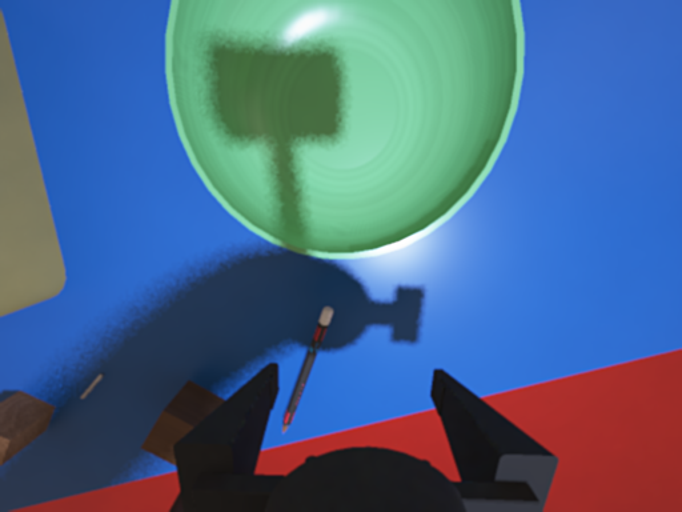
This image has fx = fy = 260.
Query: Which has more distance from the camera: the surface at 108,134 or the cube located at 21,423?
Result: The cube located at 21,423
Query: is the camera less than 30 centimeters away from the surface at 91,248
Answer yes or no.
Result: Yes
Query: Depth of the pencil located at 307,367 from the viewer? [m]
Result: 0.206 meters
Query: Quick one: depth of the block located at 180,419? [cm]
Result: 19.4 centimeters
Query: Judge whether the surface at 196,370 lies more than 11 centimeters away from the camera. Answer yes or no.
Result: Yes
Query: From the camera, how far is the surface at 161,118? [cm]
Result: 16.9 centimeters
